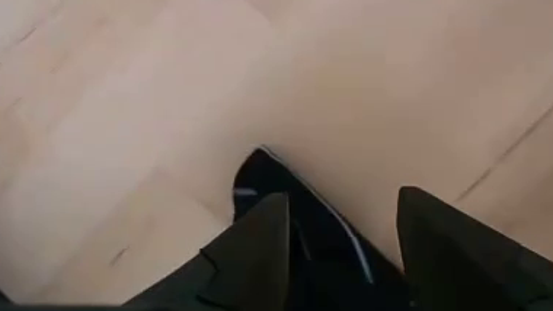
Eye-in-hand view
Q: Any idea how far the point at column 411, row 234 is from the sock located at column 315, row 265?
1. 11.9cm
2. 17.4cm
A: 1
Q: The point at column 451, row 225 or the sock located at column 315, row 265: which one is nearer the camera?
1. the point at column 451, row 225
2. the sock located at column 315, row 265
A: 1
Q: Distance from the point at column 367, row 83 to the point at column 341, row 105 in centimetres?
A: 1.5cm.
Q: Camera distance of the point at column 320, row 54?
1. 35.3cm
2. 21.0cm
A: 2
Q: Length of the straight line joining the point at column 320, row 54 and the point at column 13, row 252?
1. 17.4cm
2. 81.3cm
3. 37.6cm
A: 1
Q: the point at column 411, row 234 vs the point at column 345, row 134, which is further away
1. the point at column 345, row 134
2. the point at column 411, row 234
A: 1
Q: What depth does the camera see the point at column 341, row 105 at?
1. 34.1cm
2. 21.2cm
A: 2
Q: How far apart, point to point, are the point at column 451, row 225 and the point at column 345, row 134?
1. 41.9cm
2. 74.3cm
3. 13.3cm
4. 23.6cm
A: 3
